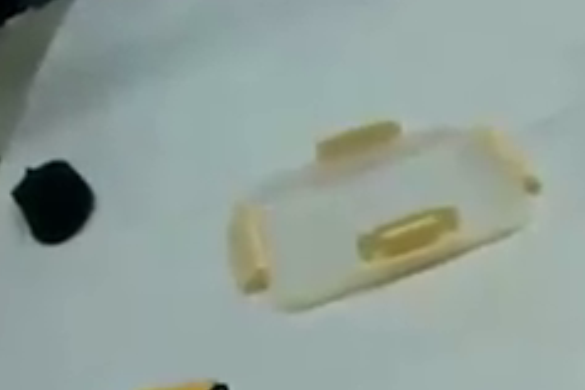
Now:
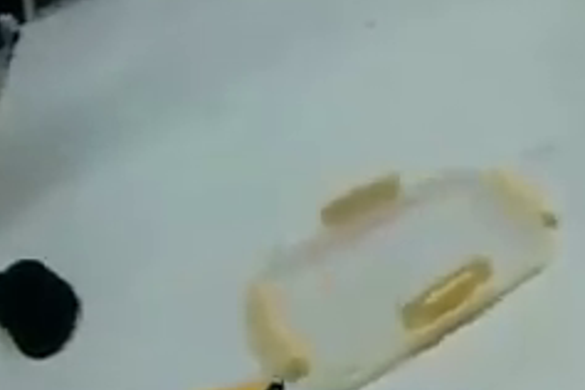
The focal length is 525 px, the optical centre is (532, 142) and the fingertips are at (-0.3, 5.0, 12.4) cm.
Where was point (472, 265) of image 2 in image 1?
[438, 211]
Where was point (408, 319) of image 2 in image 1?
[366, 250]
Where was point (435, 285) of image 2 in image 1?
[396, 222]
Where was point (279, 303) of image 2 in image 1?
[260, 222]
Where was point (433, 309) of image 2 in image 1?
[392, 245]
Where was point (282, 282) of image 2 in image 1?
[269, 205]
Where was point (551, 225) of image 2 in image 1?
[532, 190]
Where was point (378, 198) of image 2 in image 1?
[372, 141]
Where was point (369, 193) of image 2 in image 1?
[363, 135]
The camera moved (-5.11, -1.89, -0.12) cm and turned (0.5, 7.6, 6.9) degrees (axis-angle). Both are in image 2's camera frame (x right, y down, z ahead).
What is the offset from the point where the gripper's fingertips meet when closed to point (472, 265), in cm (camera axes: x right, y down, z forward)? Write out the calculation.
Same point in image 1: (438, 211)
Lens distortion: small
With the camera's turn undone = (438, 211) rotated by (-0.5, -7.6, -6.9) degrees = (374, 233)
Parallax in x = 374 − 472 = -98 px
Pixels from centre = 374 − 532 = -158 px
Depth = (focal length × move right − pixels from centre × move ahead) / parallax = (525 × (-5.11) − (-158) × (-0.12)) / (-98) = (-2682.75 − 18.96) / (-98) = -2701.71 / (-98) = 27.6 cm
Right of the camera = (x − centre x) × depth / focal length = (472 − 532) × 27.6 / 525 = -3.2 cm
Down from the camera = (y − centre y) × depth / focal length = (265 − 142) × 27.6 / 525 = 6.5 cm
Offset = (right, down, depth) − fingertips = (-3.2, 6.5, 27.6) − (-0.3, 5.0, 12.4) = (-2.9, 1.5, 15.2) cm
Would closing now pinch that exact spot? no
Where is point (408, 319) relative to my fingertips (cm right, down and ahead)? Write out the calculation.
Same point in image 1: (366, 250)
Lens distortion: large, but it mostly cancels out here
With the camera's turn undone = (366, 250) rotated by (-0.5, -7.6, -6.9) degrees = (301, 285)
Parallax in x = 301 − 408 = -107 px
Pixels from centre = 301 − 532 = -231 px
Depth = (focal length × move right − pixels from centre × move ahead) / parallax = (525 × (-5.11) − (-231) × (-0.12)) / (-107) = (-2682.75 − 27.72) / (-107) = -2710.47 / (-107) = 25.3 cm
Right of the camera ≈ -6.3 cm
Down from the camera ≈ 9.1 cm
Offset = (right, down, depth) − fingertips = (-6.3, 9.1, 25.3) − (-0.3, 5.0, 12.4) = (-6.0, 4.1, 12.9) cm
Would closing now pinch that exact spot? no
